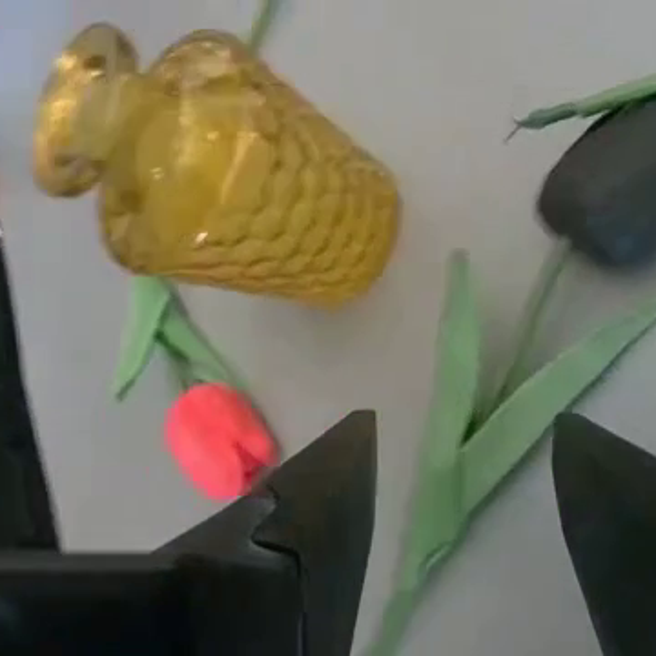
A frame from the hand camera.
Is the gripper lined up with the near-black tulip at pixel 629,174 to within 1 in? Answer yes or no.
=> no
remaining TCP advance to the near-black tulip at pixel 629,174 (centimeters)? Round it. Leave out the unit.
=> 4
